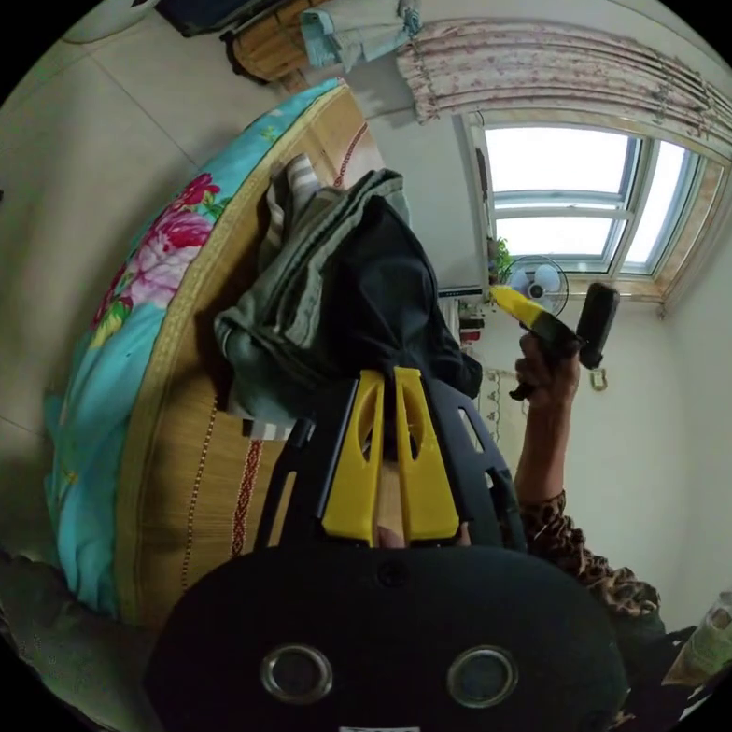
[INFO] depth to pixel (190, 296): 0.2 metres
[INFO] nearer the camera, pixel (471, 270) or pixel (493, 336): Pixel (471, 270)
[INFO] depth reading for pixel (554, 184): 1.7 metres
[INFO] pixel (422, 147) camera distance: 1.5 metres
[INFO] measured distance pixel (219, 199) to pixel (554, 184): 2.9 metres
